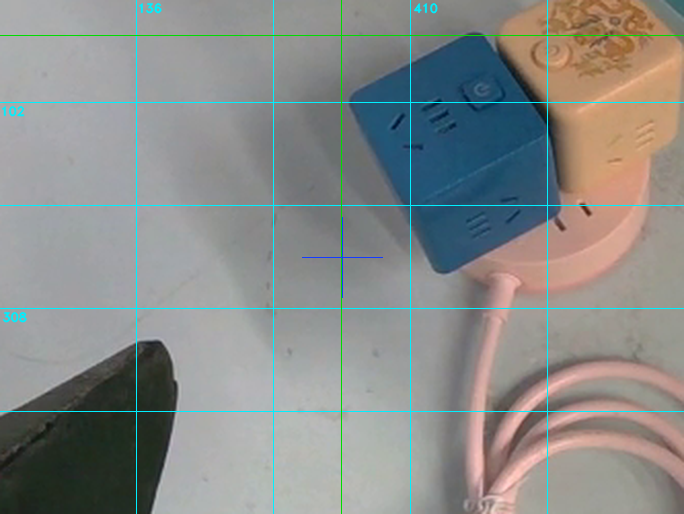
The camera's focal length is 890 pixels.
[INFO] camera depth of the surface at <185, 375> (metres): 0.407
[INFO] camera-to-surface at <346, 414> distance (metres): 0.377
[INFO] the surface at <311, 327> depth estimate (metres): 0.400
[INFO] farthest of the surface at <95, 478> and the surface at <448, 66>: surface at <448, 66>
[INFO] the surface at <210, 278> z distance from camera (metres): 0.427
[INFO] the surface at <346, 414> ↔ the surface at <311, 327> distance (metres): 0.044
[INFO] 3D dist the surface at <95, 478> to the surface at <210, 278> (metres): 0.309
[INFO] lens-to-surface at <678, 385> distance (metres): 0.337
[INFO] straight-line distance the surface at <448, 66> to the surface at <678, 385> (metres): 0.154
